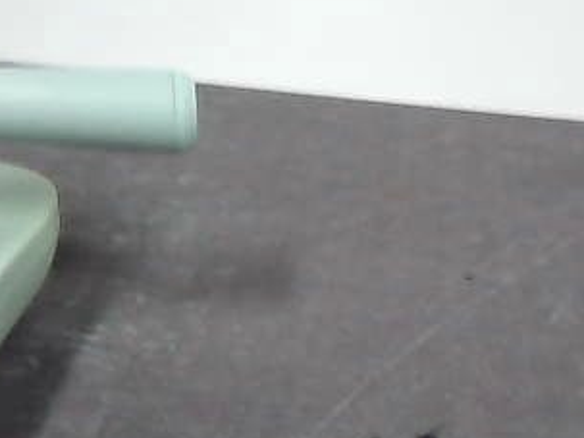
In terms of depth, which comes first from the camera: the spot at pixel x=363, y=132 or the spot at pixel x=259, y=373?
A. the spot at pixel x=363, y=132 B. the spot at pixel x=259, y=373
B
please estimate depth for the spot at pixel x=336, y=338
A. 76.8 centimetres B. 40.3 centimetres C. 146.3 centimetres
B
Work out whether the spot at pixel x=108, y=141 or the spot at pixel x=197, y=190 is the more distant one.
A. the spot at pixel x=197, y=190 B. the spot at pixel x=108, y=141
A
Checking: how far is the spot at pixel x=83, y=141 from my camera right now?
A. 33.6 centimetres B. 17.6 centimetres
A
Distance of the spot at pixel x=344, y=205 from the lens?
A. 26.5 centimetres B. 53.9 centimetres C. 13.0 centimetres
B
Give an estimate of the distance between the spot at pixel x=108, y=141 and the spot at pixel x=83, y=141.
0.9 centimetres.
